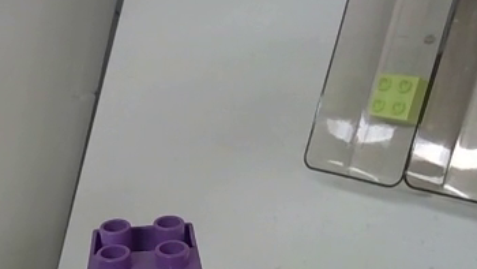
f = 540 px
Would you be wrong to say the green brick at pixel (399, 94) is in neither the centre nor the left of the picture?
No.
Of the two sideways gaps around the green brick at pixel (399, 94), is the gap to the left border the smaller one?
No.
